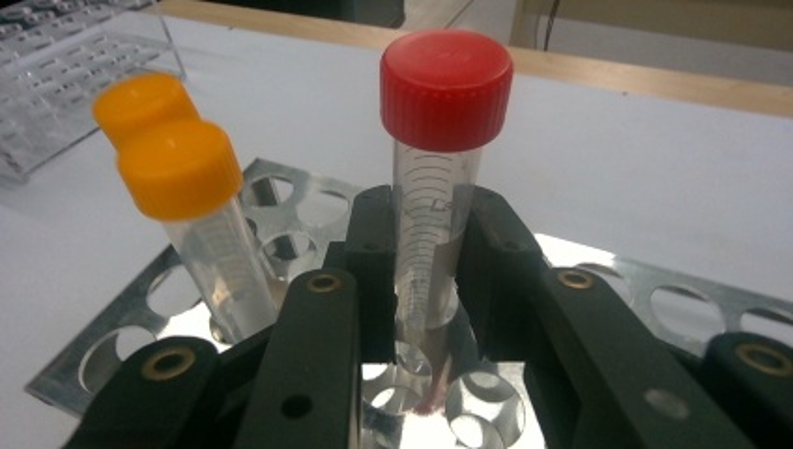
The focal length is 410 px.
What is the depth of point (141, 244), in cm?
23.2
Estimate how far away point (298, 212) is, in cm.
14.2
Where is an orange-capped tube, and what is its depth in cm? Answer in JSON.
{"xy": [144, 101], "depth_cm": 9.2}
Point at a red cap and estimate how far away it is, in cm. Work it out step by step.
Pixel: (444, 66)
Edge pixels: (382, 90), (507, 90)
Span in pixels = 507 - 382 = 125 px
Physical span ≈ 2.0 cm
Distance from the camera = focal length × physical span / span in pixels = 410 × 2.0 / 125 = 6.6 cm
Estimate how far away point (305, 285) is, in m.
0.072
